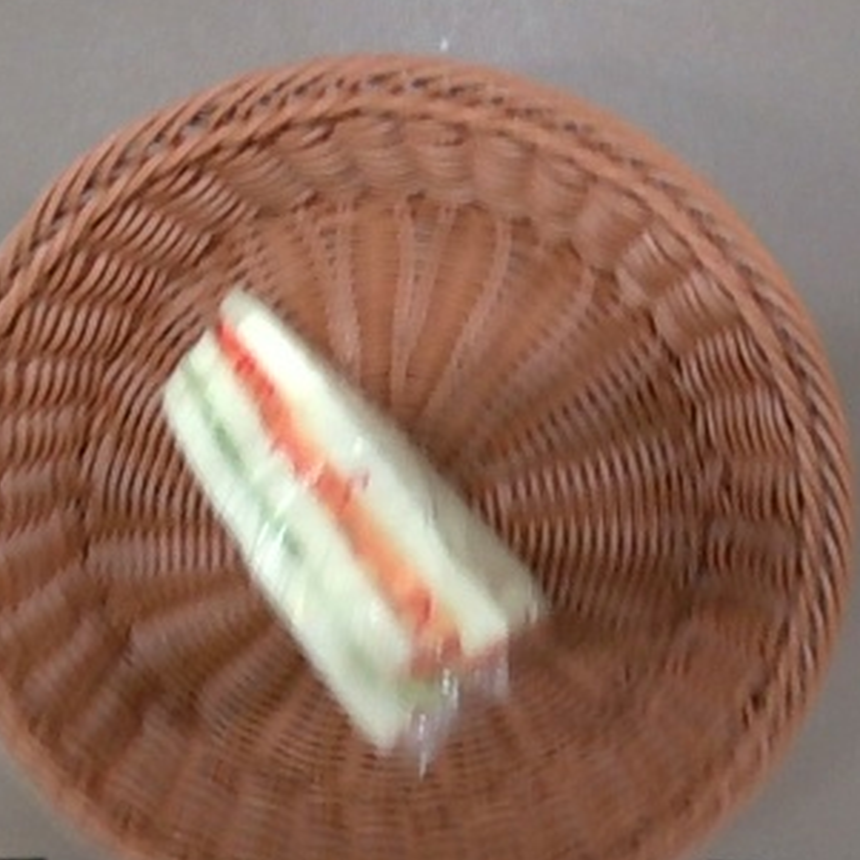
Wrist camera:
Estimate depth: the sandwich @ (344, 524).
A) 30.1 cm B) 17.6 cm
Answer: A)
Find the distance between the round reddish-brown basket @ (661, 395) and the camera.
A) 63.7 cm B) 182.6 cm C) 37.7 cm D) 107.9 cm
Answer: C)
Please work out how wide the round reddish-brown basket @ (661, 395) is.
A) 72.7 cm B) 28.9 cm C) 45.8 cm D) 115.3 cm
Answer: B)
